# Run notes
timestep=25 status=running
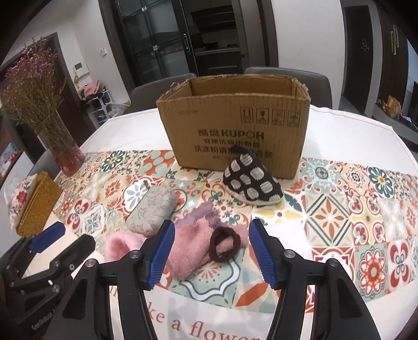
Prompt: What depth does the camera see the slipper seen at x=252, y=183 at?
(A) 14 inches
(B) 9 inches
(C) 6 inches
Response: B

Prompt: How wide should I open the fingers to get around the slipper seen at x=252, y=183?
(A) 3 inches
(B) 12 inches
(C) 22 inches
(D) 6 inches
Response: A

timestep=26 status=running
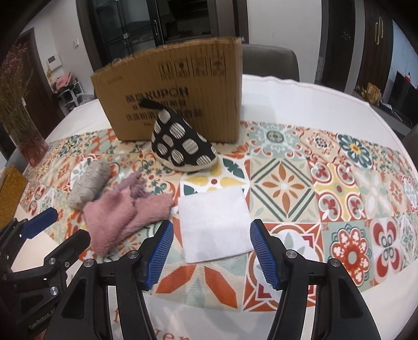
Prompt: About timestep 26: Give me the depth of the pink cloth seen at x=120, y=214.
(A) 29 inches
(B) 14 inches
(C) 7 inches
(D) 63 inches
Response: C

